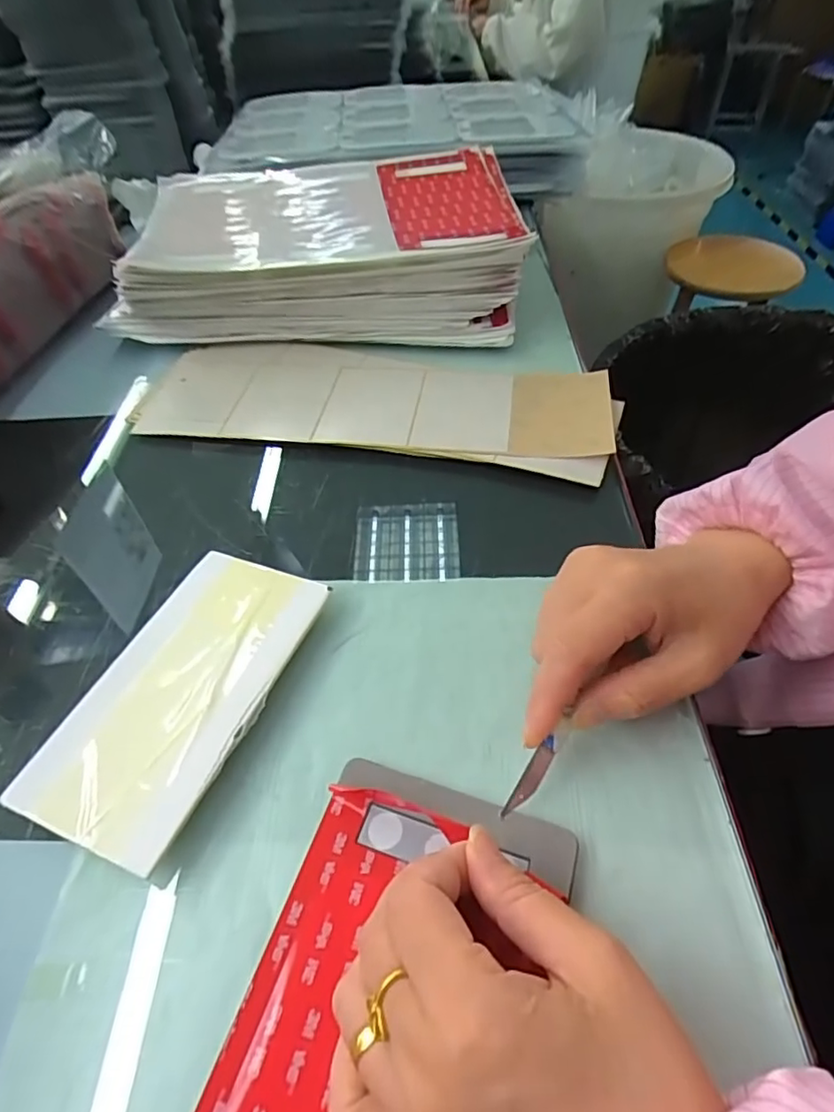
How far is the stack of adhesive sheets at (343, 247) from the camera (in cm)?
52.5
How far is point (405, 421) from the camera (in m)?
0.419
